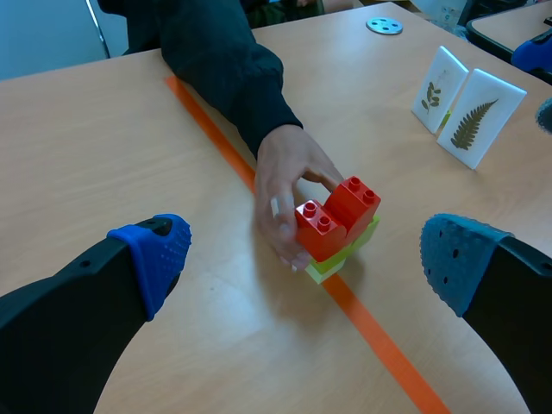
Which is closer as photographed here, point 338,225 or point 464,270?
point 464,270

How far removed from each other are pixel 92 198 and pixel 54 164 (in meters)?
0.075

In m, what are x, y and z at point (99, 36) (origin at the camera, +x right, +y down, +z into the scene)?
(-0.496, -0.490, 0.928)

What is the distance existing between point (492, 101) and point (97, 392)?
460 mm

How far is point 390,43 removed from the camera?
0.633 metres

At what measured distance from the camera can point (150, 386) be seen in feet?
0.847

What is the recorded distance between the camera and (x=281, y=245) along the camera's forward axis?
285 millimetres

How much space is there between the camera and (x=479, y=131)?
0.417 m

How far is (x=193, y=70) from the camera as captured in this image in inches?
17.43

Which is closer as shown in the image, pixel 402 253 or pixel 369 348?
pixel 369 348

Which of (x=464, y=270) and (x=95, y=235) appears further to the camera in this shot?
(x=95, y=235)

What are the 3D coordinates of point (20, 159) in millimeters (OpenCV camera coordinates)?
(-295, -61, 382)

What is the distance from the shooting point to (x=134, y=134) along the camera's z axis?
1.376 ft

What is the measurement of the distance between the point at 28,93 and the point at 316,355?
1.636 ft

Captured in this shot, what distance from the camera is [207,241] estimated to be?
337mm

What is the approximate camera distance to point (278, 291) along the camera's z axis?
311mm

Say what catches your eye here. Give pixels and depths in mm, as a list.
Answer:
- fern card (473, 118): 416 mm
- sprig card (433, 90): 472 mm
